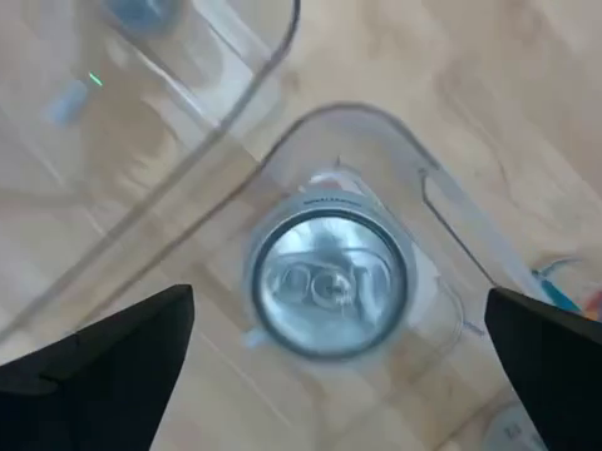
[request] the camera and the surface at (143, 338) more than 10 centimetres apart?
[reply] No.
[request] Measure the straight-line distance from the surface at (217, 388) to the surface at (0, 128). I need it in cm. A rough figure will do. Say it as you would aloud.
[reply] Twenty-two centimetres.
[request] camera to the surface at (460, 164) distance pls
I need it in cm. A rough figure will do. Say it as you would aloud.
[reply] Twenty-five centimetres.
